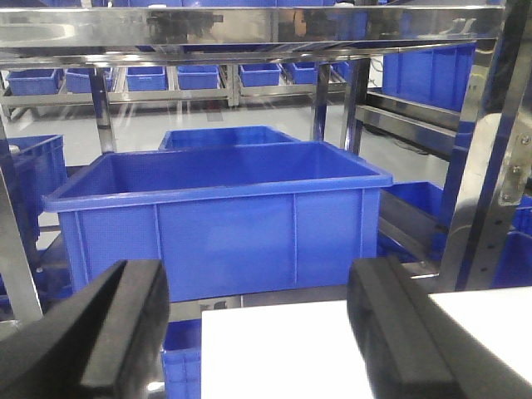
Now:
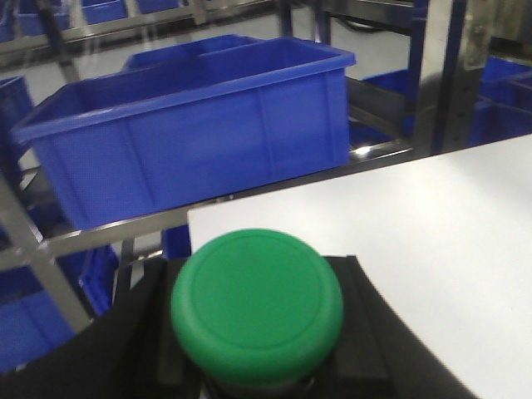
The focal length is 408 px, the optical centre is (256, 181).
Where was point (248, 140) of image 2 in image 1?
[274, 243]
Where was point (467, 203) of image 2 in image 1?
[503, 355]
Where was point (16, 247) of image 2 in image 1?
[15, 317]
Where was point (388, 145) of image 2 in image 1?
[414, 266]
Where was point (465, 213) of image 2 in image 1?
hidden
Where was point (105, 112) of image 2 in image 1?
[139, 196]
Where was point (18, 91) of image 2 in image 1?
[54, 149]
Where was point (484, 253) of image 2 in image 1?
out of view
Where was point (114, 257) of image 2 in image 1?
hidden
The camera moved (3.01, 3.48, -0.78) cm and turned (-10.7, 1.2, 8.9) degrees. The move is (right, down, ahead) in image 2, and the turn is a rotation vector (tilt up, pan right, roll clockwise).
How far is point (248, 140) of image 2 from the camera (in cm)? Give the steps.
In image 1: (274, 243)
Lens distortion: small
Corrected for the turn = (274, 243) rotated by (10.7, -1.2, -8.9) degrees = (269, 164)
Shift in y = 164 - 140 = 24 px
Pixels from centre = 164 - 181 = -17 px
Depth = (focal length * move down - pixels from centre * move ahead) / shift = (408 * 3.48 - (-17) * (-0.78)) / 24 = (1419.84 - 13.26) / 24 = 1406.58 / 24 = 58.6 cm
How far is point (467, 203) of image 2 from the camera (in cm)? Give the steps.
In image 1: (503, 355)
Lens distortion: small
Corrected for the turn = (503, 355) rotated by (10.7, -1.2, -8.9) degrees = (496, 233)
Shift in y = 233 - 203 = 30 px
Pixels from centre = 233 - 181 = 52 px
Depth = (focal length * move down - pixels from centre * move ahead) / shift = (408 * 3.48 - 52 * (-0.78)) / 30 = (1419.84 - (-40.56)) / 30 = 1460.4 / 30 = 48.7 cm
